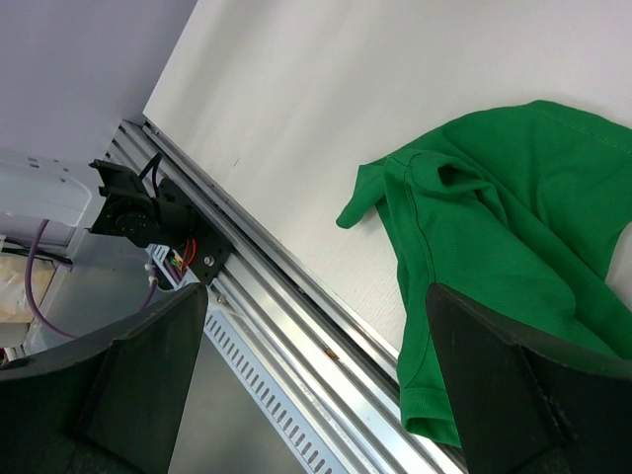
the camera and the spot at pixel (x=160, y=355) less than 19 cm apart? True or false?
True.

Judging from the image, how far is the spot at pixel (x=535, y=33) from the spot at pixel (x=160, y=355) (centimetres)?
Roughly 40.2 cm.

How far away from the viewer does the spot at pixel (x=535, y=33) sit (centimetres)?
Roughly 34.4 cm.

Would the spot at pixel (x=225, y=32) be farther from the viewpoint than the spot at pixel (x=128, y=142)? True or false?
False.

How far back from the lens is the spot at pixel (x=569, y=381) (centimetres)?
Roughly 6.5 cm.

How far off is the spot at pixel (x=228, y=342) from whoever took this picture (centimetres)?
Roughly 49.5 cm.

